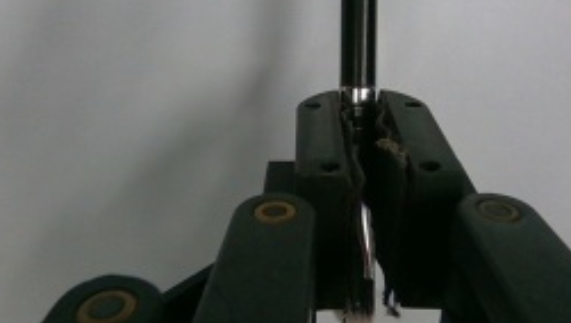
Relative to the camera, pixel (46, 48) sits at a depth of 0.132 m.
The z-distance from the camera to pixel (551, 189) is 0.150 m.
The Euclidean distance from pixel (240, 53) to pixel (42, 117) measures 0.056 m.
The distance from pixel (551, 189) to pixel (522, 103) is 0.030 m.
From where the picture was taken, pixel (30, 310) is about 0.148 m away.
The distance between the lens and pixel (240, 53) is 0.135 m.
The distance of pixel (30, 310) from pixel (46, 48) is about 0.074 m.
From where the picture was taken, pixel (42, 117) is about 0.136 m away.
